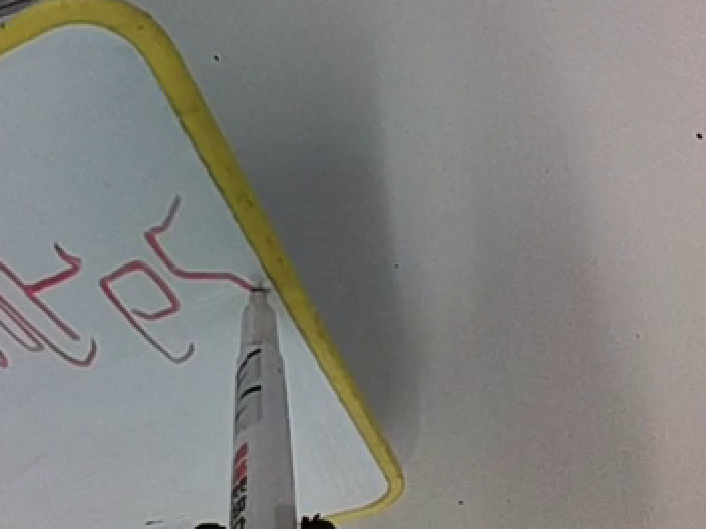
If I'm looking through this camera, how far away is point (101, 433)? [cm] around 20.6 centimetres
What's the camera depth reading for point (301, 337)? [cm] around 18.6 centimetres
Camera distance of point (518, 481)? [cm] around 26.5 centimetres
I want the depth gap: how far behind point (602, 389) is point (199, 43)? [cm] around 13.8 centimetres
What distance is point (474, 157) from the camera at? [cm] around 32.7 centimetres
